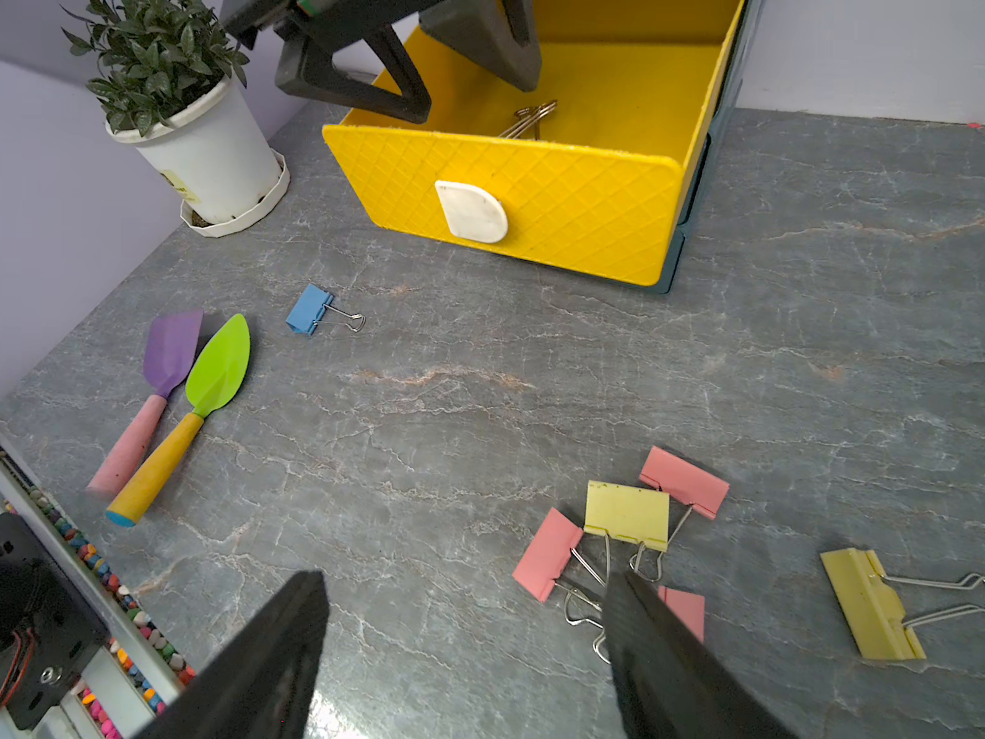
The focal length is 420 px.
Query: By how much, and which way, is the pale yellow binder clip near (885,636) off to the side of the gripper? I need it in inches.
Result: right: 8.8
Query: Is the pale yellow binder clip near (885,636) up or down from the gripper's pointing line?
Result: down
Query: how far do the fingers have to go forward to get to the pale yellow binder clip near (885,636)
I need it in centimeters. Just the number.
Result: 7.7
